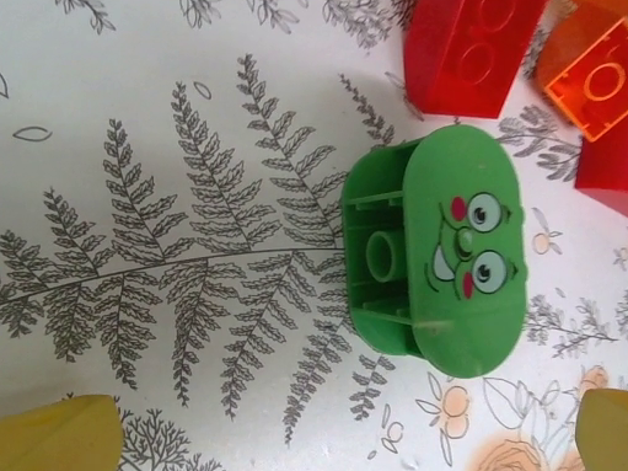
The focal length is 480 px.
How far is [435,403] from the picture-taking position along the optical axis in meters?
0.151

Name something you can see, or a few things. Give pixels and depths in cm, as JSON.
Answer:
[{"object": "table", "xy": [129, 128], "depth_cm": 11.4}]

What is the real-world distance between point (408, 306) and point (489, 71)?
0.079m

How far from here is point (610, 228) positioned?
192 mm

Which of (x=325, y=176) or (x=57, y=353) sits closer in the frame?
(x=57, y=353)

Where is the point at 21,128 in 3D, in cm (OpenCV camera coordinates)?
(-6.2, -2.3, 10.5)

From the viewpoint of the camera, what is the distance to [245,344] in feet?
0.410

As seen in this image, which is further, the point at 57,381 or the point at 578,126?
the point at 578,126

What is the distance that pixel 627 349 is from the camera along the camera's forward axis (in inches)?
7.68

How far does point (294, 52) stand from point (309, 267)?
60mm

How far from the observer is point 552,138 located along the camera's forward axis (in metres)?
0.177

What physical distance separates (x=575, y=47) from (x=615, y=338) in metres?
0.118

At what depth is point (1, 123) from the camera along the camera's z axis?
104 mm

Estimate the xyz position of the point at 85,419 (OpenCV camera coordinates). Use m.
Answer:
(-0.039, 0.032, 0.084)

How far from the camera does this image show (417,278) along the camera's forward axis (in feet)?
0.360

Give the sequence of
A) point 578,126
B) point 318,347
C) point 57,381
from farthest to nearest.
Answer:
point 578,126 → point 318,347 → point 57,381

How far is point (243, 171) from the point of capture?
0.126 m

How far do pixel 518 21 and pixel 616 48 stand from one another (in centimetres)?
4.7
